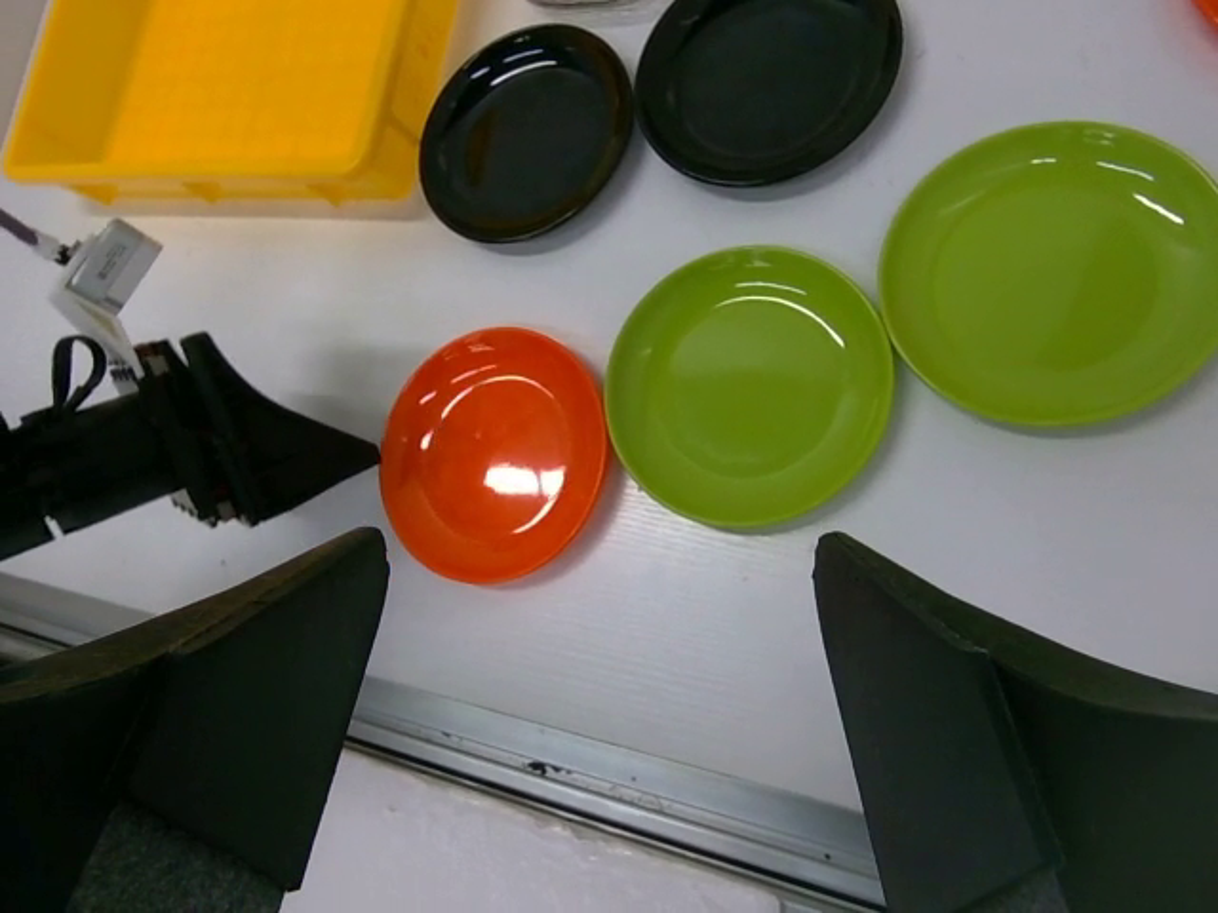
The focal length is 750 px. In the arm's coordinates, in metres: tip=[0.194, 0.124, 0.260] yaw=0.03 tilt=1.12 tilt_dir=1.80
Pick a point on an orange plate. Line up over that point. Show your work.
Orange plate: pixel (497, 442)
Spot straight below the gripper: (801, 585)
Gap right in the image ≈ -0.173 m
Gap up in the image ≈ 0.086 m
Image right, in the arm's axes = (cos(yaw), sin(yaw)) = (cos(0.03), sin(0.03)) = (1.000, 0.030)
Image up, in the arm's axes = (-sin(yaw), cos(yaw)) = (-0.030, 1.000)
Move = gap right × image right + gap up × image up = -0.173 × (1.000, 0.030) + 0.086 × (-0.030, 1.000) = (-0.176, 0.081) m
Target = tip + move = (0.194, 0.124) + (-0.176, 0.081) = (0.018, 0.205) m
Distance to move = √((-0.176)² + 0.081²) = 0.194 m
Lined up to begin with (within 0.02 m)? 0.194 ≥ 0.02, so no
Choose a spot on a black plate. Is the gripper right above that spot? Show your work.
Black plate: pixel (758, 90)
Spot straight below the gripper: (801, 585)
Gap right in the image ≈ -0.010 m
Gap up in the image ≈ 0.281 m
Image right, in the arm's axes = (cos(yaw), sin(yaw)) = (cos(0.03), sin(0.03)) = (1.000, 0.030)
Image up, in the arm's axes = (-sin(yaw), cos(yaw)) = (-0.030, 1.000)
Move = gap right × image right + gap up × image up = -0.010 × (1.000, 0.030) + 0.281 × (-0.030, 1.000) = (-0.018, 0.281) m
Target = tip + move = (0.194, 0.124) + (-0.018, 0.281) = (0.176, 0.405) m
Distance to move = √((-0.018)² + 0.281²) = 0.282 m
Lined up (within 0.02 m)? 0.282 ≥ 0.02, so no
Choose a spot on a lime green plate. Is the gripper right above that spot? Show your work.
Lime green plate: pixel (750, 369)
Spot straight below the gripper: (801, 585)
Gap right in the image ≈ -0.021 m
Gap up in the image ≈ 0.115 m
Image right, in the arm's axes = (cos(yaw), sin(yaw)) = (cos(0.03), sin(0.03)) = (1.000, 0.030)
Image up, in the arm's axes = (-sin(yaw), cos(yaw)) = (-0.030, 1.000)
Move = gap right × image right + gap up × image up = -0.021 × (1.000, 0.030) + 0.115 × (-0.030, 1.000) = (-0.024, 0.114) m
Target = tip + move = (0.194, 0.124) + (-0.024, 0.114) = (0.170, 0.238) m
Distance to move = √((-0.024)² + 0.114²) = 0.116 m
Lined up (within 0.02 m)? 0.116 ≥ 0.02, so no
